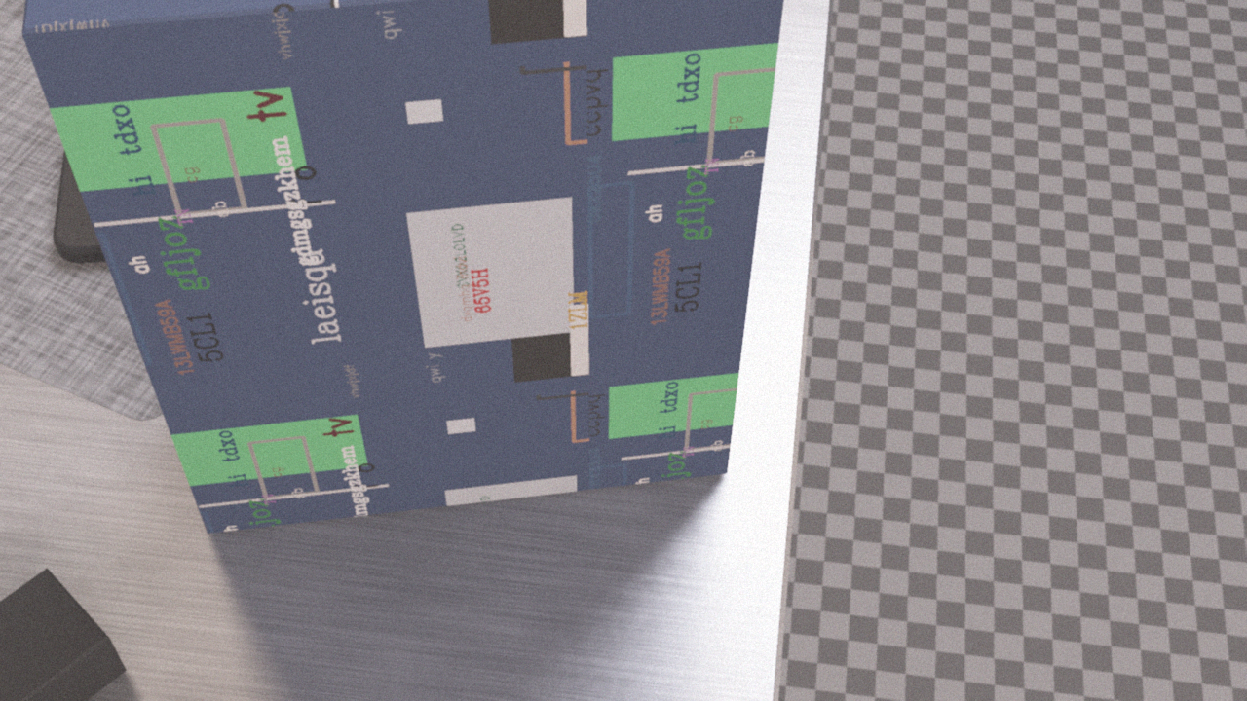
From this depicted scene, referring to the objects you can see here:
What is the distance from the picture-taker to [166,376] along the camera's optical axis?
0.455 meters

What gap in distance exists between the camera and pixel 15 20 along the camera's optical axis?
665 mm

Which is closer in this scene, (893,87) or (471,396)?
(471,396)

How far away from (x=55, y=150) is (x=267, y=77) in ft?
0.928

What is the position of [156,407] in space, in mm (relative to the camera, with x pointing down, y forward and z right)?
(19, 552, -157)

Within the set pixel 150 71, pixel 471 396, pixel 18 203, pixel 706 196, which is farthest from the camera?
pixel 18 203

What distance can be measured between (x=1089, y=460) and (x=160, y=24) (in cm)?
107.5

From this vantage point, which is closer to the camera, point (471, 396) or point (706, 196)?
point (706, 196)

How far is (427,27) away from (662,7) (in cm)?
5.4

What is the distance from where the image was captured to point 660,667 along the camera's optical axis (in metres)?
0.498

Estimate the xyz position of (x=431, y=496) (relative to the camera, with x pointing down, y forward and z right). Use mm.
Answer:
(46, 524, -61)

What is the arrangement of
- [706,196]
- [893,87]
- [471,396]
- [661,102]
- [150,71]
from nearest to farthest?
1. [150,71]
2. [661,102]
3. [706,196]
4. [471,396]
5. [893,87]

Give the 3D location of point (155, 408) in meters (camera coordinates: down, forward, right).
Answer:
(0.019, 0.552, -0.157)

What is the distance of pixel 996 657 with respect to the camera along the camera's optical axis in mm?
1204

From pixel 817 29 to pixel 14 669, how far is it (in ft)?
1.283

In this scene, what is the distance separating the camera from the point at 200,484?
1.640 feet

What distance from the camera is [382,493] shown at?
0.518m

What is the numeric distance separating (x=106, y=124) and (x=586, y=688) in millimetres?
220

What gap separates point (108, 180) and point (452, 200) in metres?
0.083

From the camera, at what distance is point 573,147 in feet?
1.332

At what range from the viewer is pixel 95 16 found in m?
0.356

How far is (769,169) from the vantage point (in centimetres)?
62.1
